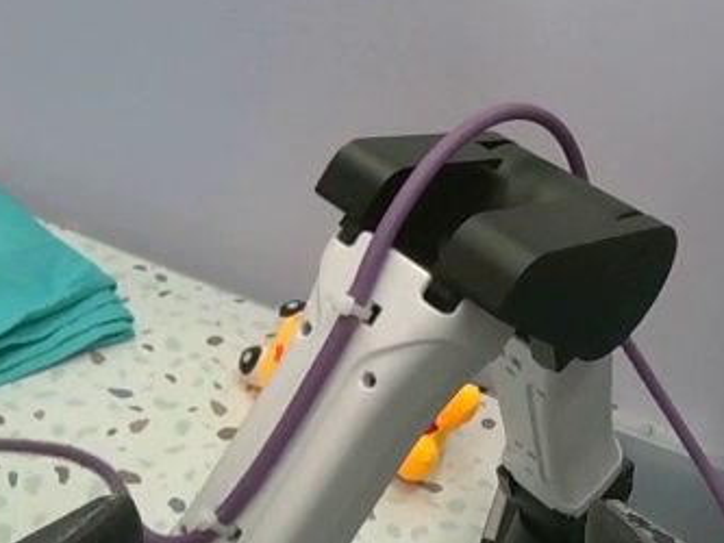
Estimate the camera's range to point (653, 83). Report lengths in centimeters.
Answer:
73.9 cm
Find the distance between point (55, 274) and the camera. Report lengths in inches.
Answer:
31.0 in
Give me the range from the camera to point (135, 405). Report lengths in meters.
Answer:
0.713 m
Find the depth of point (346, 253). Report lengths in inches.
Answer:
12.2 in
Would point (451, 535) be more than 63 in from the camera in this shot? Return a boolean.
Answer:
false
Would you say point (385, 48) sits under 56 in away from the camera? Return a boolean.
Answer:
true
